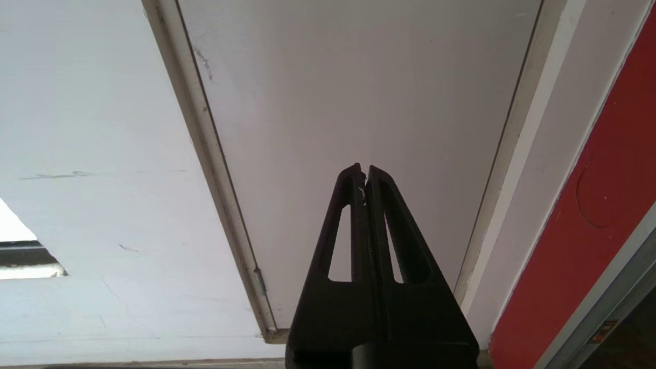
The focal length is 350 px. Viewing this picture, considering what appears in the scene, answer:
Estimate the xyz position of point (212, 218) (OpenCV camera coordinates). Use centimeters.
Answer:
(-23.4, 7.0, 71.3)

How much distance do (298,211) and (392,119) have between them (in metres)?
0.28

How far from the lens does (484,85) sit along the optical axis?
0.56 m

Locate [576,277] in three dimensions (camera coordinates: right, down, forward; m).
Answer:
(0.447, 0.166, 0.612)

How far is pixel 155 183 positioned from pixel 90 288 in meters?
0.44

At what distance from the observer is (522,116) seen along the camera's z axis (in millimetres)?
594

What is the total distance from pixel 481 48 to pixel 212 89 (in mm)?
422

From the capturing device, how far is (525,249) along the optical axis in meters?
0.76

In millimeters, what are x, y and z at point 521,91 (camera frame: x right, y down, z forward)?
(318, -152, 569)

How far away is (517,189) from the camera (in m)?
0.66

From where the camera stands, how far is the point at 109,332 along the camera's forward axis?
39.97 inches

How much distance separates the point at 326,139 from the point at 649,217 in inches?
19.14

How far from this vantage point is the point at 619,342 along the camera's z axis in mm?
663

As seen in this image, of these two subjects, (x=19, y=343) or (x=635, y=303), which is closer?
(x=635, y=303)

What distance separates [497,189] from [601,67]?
270 millimetres

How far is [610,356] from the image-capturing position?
2.310 ft

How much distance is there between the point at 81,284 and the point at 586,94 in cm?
112.9

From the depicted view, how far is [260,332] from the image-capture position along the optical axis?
3.276 feet

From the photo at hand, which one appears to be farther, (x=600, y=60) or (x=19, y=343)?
(x=19, y=343)

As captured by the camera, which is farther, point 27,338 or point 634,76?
point 27,338

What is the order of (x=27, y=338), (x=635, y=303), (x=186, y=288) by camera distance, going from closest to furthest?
(x=635, y=303) < (x=186, y=288) < (x=27, y=338)

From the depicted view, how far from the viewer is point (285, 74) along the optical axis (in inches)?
21.77

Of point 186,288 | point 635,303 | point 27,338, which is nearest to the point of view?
point 635,303
